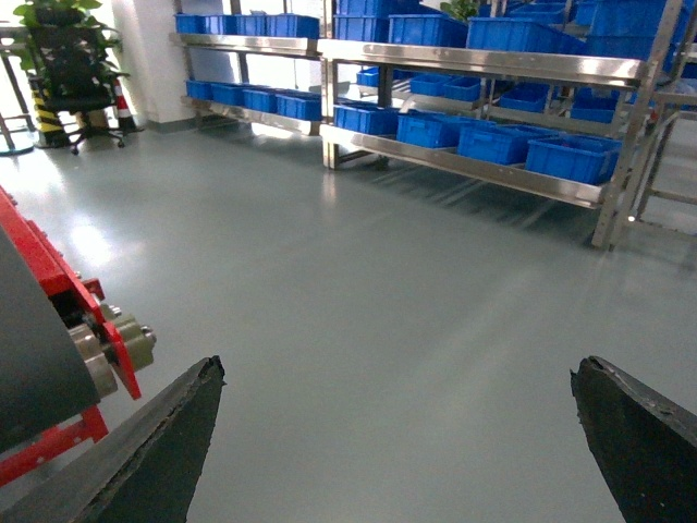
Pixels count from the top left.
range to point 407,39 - 2.41 metres
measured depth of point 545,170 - 2.20 metres
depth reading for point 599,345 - 1.63 metres
